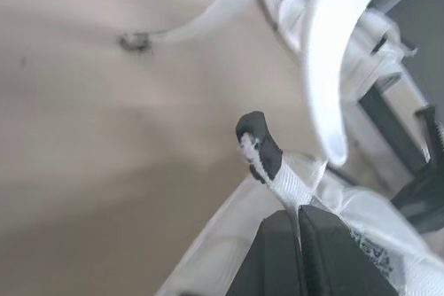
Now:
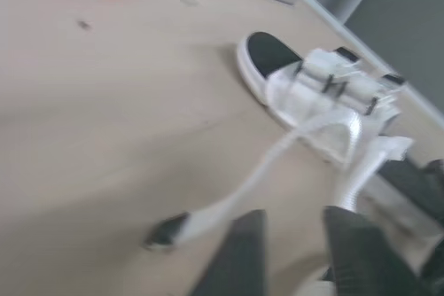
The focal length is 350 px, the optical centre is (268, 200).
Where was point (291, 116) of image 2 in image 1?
[298, 40]
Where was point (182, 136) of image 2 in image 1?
[187, 7]
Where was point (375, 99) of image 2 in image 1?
[383, 40]
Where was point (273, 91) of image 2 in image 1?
[286, 11]
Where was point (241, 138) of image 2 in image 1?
[245, 39]
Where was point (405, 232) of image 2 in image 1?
[383, 184]
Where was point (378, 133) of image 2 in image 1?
[379, 75]
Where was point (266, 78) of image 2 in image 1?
out of view
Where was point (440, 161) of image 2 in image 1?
[431, 108]
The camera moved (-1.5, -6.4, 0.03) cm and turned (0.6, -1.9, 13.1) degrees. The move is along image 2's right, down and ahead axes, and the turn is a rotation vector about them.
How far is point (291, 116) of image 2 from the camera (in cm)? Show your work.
In image 1: (298, 40)
Lens distortion: small
Corrected for the turn = (298, 40) rotated by (-0.6, 1.9, -13.1) degrees = (273, 40)
Parallax in y = 40 − 116 = -76 px
Pixels from centre = 40 − 200 = -160 px
Depth = (focal length × move down − pixels from centre × move ahead) ÷ parallax = (350 × (-6.4) − (-160) × 0.03) ÷ (-76) = (-2240 − (-4.8)) ÷ (-76) = -2235.2 ÷ (-76) = 29.4 cm
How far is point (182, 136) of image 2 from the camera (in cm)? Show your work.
In image 1: (187, 7)
Lens distortion: small
Corrected for the turn = (187, 7) rotated by (-0.6, 1.9, -13.1) degrees = (159, 35)
Parallax in y = 35 − 136 = -101 px
Pixels from centre = 35 − 200 = -165 px
Depth = (focal length × move down − pixels from centre × move ahead) ÷ parallax = (350 × (-6.4) − (-165) × 0.03) ÷ (-101) = (-2240 − (-4.95)) ÷ (-101) = -2235.05 ÷ (-101) = 22.1 cm
